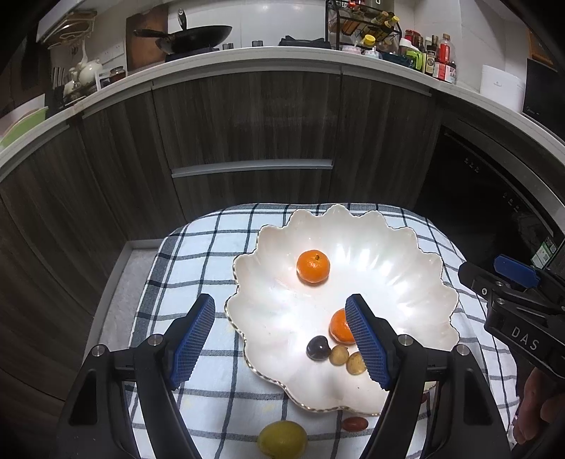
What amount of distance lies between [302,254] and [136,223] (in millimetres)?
884

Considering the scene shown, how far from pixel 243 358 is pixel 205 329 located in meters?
0.16

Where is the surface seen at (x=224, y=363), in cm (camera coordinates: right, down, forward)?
(-6.6, 14.5, 22.2)

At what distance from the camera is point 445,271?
30.1 cm

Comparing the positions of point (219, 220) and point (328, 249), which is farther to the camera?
point (219, 220)

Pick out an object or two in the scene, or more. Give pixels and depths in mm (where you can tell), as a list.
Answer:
- tangerine [313, 267]: 281 mm
- wok [198, 37]
- small red fruit [354, 423]
- yellow-green citrus [281, 440]
- white scalloped bowl [248, 258]: 265 mm
- checked cloth [198, 254]: 339 mm

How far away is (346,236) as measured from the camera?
32.6 centimetres

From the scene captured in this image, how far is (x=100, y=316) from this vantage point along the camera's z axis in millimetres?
650

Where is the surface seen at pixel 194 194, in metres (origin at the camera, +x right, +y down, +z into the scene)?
(-0.326, -0.177, 0.770)

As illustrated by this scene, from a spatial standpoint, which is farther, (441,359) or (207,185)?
(207,185)

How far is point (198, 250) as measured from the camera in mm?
346

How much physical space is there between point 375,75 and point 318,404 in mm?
778

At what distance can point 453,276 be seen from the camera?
0.29 m

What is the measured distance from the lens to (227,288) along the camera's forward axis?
0.30m

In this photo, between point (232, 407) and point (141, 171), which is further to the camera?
point (141, 171)

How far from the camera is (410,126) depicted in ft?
1.95

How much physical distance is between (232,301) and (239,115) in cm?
58.1

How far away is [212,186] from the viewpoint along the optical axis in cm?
75.3
